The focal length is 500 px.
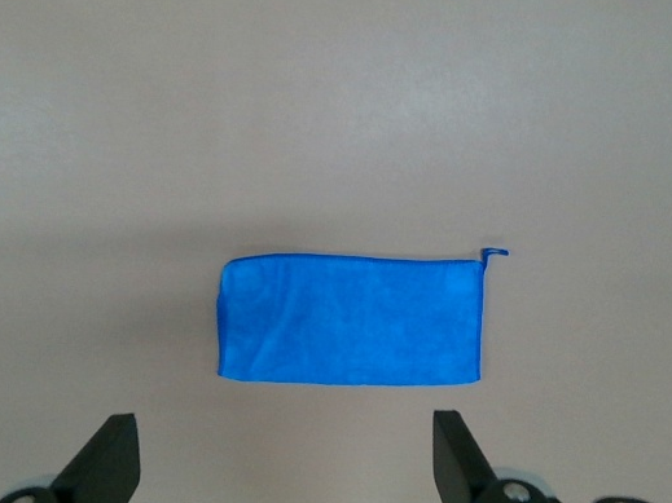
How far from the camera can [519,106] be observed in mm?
519

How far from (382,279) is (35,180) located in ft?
1.32

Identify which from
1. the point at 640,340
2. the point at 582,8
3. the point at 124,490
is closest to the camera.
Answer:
the point at 124,490

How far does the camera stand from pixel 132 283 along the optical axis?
565 mm

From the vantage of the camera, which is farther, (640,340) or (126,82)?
(640,340)

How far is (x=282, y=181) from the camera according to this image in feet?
1.77

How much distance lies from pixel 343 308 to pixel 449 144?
21.3 centimetres

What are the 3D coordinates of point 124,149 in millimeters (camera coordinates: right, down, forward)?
(-230, -111, 534)

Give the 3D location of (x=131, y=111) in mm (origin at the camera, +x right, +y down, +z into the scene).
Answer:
(-220, -150, 525)

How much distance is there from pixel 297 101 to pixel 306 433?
383mm

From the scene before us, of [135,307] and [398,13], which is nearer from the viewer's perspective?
[398,13]

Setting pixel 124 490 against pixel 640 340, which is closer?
pixel 124 490

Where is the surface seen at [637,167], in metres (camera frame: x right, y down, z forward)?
(0.316, -0.088, 0.530)

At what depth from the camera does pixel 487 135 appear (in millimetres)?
525

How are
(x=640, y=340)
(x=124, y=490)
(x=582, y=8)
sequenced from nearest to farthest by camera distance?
(x=124, y=490), (x=582, y=8), (x=640, y=340)

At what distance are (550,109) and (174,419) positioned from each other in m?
0.55

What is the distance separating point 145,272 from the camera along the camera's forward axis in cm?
56.2

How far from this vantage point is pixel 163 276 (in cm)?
56.2

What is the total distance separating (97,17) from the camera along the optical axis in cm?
50.6

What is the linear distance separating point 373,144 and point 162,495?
1.634 feet

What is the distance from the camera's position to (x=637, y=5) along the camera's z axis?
19.56 inches

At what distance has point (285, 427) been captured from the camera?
23.54 inches

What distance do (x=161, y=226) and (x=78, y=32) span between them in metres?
0.22
